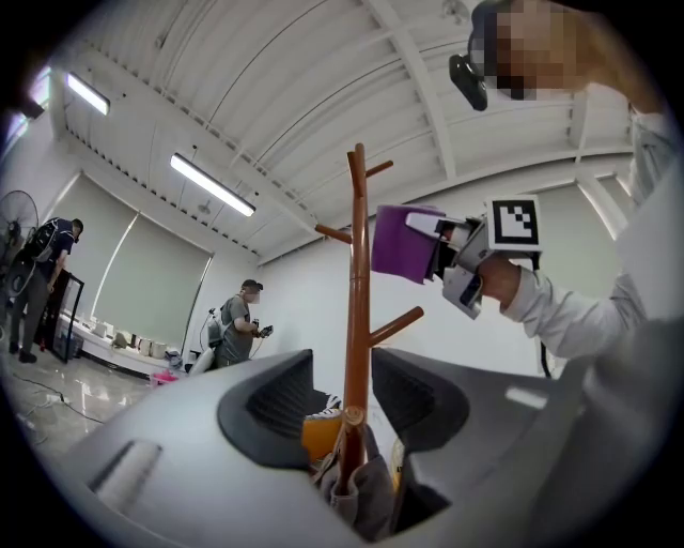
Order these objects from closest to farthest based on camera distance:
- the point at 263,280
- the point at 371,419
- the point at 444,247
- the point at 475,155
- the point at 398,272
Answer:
the point at 444,247, the point at 398,272, the point at 371,419, the point at 475,155, the point at 263,280

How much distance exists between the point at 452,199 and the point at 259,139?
2.20 m

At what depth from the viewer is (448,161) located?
1.22 metres

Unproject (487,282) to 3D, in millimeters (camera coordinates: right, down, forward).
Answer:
(168, 12, 155)

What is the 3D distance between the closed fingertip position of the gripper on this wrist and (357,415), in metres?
0.06

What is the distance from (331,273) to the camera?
2094 mm

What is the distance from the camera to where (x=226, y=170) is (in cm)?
138.0

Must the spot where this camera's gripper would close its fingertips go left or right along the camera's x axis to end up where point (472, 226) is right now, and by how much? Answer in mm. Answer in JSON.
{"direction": "right", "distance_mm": 141}

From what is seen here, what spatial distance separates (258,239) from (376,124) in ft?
8.81

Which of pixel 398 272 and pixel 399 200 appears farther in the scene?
pixel 399 200

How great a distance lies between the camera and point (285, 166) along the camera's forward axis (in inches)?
62.72

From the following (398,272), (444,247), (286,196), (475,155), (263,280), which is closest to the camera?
(444,247)

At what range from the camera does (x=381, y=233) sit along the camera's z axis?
280 millimetres

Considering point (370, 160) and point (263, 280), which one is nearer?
point (370, 160)

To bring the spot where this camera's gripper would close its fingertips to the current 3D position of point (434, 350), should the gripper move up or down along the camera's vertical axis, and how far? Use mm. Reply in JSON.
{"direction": "down", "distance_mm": 576}

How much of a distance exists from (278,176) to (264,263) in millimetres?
2169

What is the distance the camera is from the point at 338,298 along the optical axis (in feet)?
6.14

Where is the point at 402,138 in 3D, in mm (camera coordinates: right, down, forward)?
(550, -1304, 1259)

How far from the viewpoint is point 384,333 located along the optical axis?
20.6 cm

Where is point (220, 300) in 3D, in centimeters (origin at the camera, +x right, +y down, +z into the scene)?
(-241.0, 54.1, 262.4)

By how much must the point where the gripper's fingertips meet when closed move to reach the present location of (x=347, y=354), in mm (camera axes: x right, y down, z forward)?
(-5, 56, 90)

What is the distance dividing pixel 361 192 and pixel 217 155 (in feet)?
6.43

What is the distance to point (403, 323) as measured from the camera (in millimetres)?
208

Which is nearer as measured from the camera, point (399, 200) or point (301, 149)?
point (301, 149)

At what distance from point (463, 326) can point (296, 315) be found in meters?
1.94

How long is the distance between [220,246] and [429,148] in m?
3.76

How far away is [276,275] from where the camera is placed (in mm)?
2869
